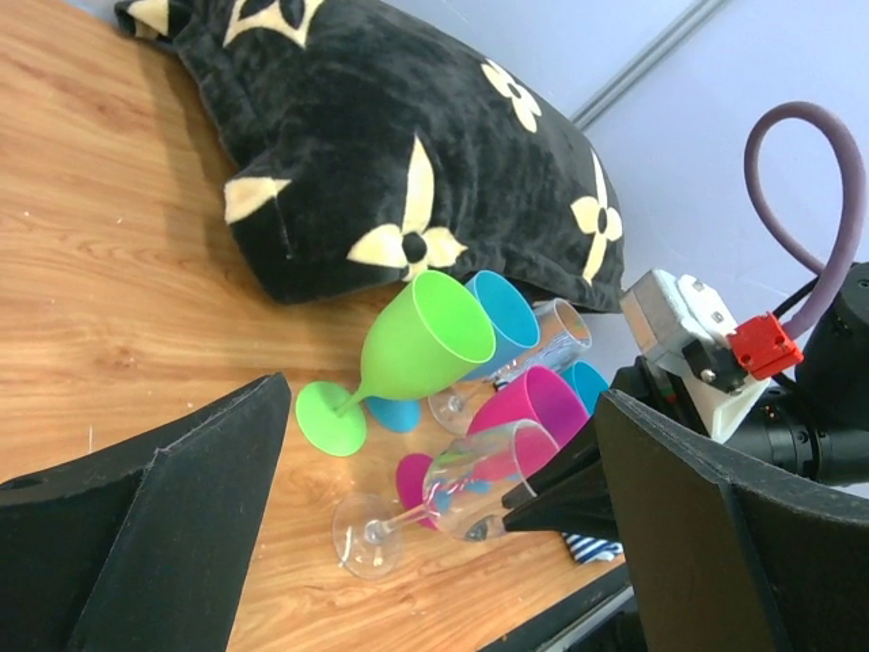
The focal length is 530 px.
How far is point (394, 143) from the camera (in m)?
0.466
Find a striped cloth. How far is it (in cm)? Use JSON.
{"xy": [587, 549], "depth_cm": 60.8}
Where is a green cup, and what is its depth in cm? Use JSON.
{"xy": [427, 366], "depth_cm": 37.5}
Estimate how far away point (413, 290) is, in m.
0.373
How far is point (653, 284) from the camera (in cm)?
22.9
